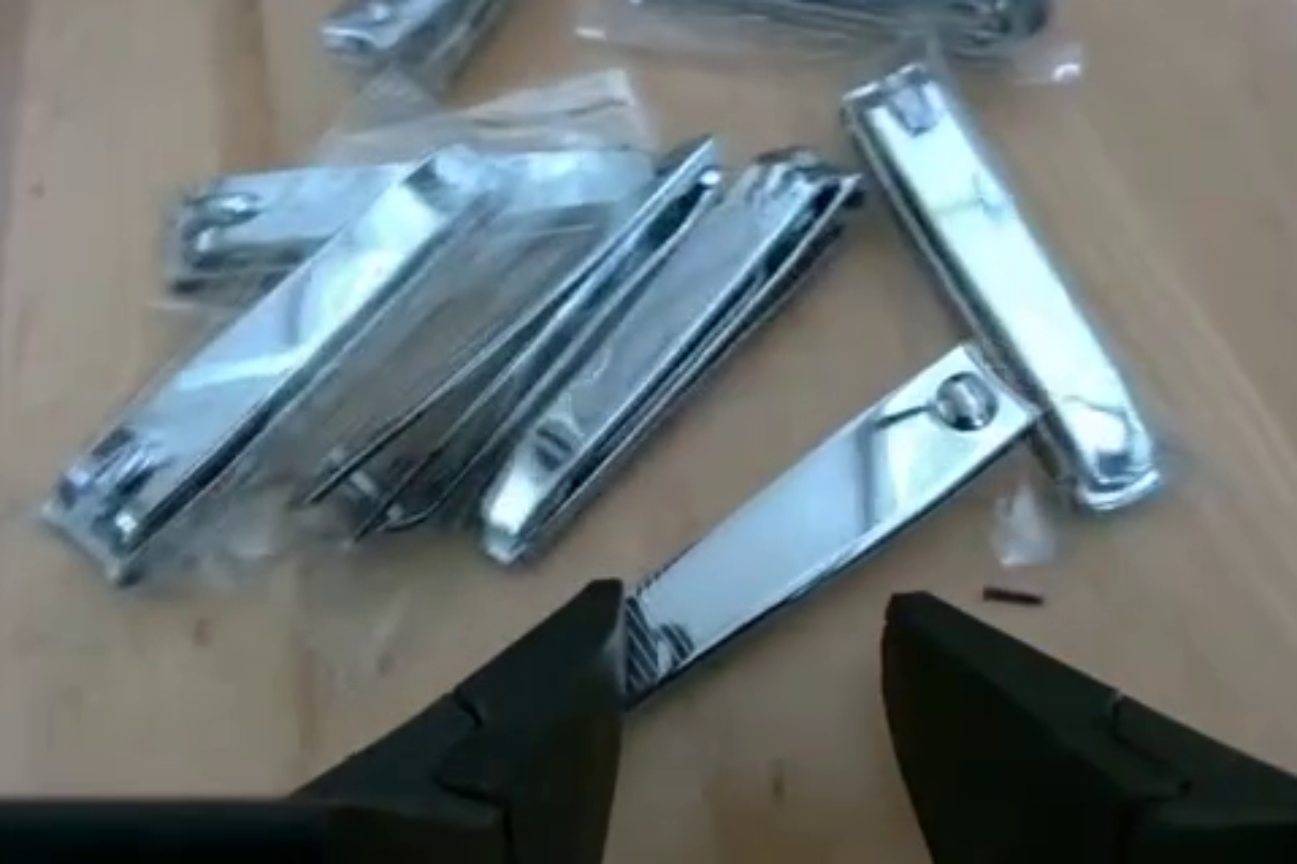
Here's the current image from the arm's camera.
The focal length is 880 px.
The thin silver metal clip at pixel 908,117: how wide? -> About 14 mm.
